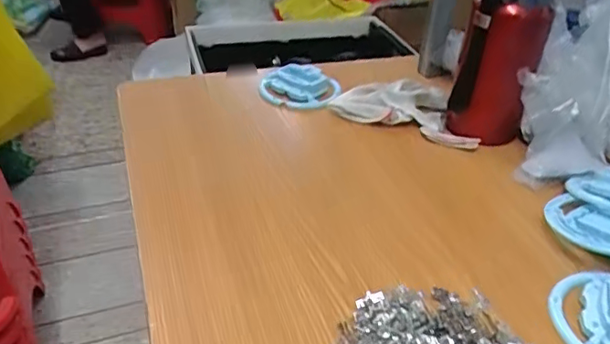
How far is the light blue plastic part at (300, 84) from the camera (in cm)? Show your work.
Edge pixels: (258, 86), (340, 87)
Real span ≈ 10.6 cm
Span in pixels = √((340 - 258)² + (87 - 86)²) = 82 px
Focal length ≈ 540 px
Depth = focal length · real span / span in pixels = 540 · 10.6 / 82 = 69.8 cm
